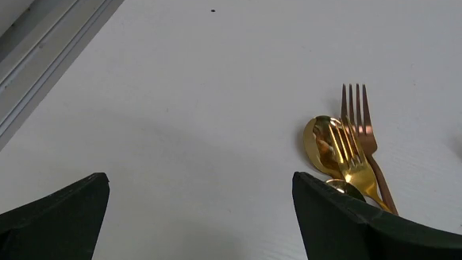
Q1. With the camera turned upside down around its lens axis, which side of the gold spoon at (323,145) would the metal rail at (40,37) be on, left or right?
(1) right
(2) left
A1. (1)

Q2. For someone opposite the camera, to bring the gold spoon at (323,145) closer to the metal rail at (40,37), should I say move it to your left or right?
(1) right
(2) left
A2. (1)

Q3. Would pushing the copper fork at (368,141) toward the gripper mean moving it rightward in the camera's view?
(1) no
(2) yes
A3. (1)

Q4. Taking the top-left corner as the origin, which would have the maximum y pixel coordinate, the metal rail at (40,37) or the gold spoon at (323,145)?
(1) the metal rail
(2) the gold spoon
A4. (2)

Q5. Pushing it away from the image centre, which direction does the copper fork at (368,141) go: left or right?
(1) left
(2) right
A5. (2)

